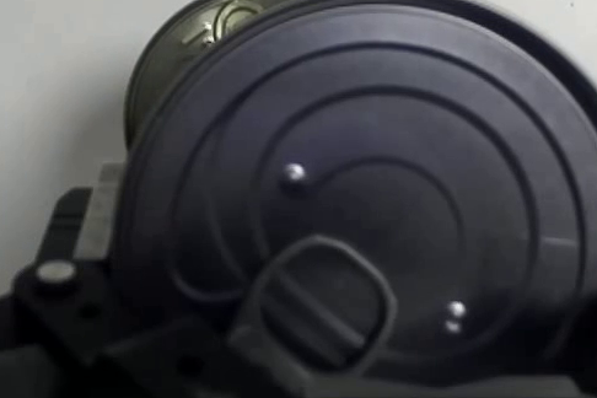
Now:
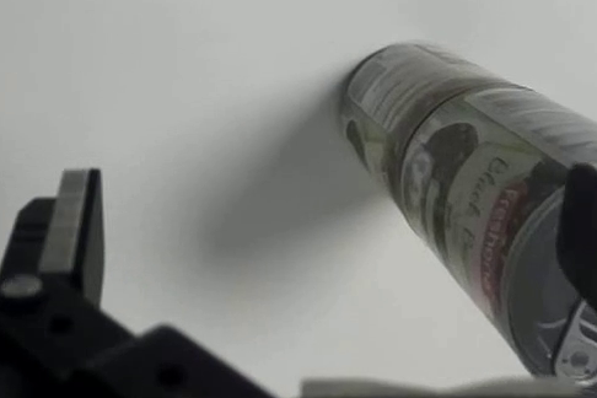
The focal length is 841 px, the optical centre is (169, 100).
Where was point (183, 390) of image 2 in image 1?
on the gripper
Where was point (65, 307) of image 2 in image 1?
on the gripper
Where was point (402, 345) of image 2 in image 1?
out of view
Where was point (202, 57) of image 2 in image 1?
out of view
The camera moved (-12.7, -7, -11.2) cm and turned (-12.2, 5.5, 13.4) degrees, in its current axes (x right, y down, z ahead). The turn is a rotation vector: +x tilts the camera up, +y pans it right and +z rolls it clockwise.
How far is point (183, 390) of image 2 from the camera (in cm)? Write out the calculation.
Match in image 1: it moves with the camera, so can't triangulate
Depth by eye: about 8.8 cm
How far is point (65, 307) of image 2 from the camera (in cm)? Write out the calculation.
Match in image 1: it moves with the camera, so can't triangulate
Depth by eye: about 11.2 cm
